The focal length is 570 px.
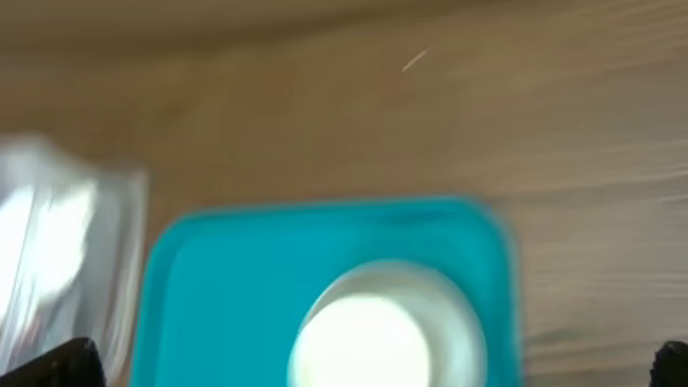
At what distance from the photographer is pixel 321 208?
450 millimetres

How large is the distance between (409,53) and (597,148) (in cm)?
16.7

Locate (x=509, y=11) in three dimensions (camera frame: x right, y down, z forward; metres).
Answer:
(0.130, -0.143, 0.433)

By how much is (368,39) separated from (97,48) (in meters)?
0.310

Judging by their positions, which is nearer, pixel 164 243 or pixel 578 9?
pixel 578 9

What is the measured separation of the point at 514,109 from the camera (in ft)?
1.352

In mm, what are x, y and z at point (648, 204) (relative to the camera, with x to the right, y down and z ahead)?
(197, 7, 359)

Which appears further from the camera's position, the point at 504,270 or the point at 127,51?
the point at 127,51

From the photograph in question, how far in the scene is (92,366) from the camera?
96mm

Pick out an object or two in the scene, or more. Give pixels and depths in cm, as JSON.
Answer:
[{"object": "cup", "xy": [365, 363], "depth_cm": 32.0}]

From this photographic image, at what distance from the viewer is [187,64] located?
0.561m

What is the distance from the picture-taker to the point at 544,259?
37.8cm

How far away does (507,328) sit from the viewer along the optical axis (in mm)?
376

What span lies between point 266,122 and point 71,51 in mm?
274

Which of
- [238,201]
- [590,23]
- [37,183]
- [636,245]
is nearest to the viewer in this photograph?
[636,245]

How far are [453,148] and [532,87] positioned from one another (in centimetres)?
7.4

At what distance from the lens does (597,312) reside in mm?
357

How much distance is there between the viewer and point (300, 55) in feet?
1.662
